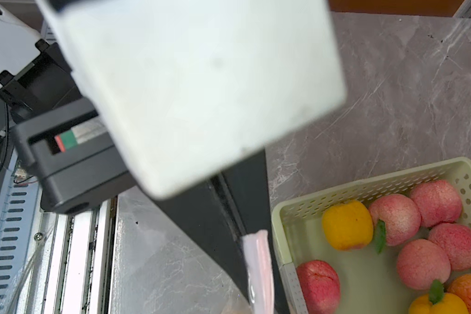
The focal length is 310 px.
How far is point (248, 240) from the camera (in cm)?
11.1
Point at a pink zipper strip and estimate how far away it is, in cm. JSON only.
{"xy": [261, 261], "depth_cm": 10.7}
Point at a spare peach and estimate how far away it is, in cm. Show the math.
Position in the image: (423, 263)
Edges: (399, 275), (445, 253)
Size in the image = √((445 - 399)² + (275 - 253)²) = 51 px
True size ≈ 6.2 cm
Distance from the camera = focal length × true size / size in the image = 310 × 6.2 / 51 = 37.7 cm
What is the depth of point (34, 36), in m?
0.305
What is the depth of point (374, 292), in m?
0.418
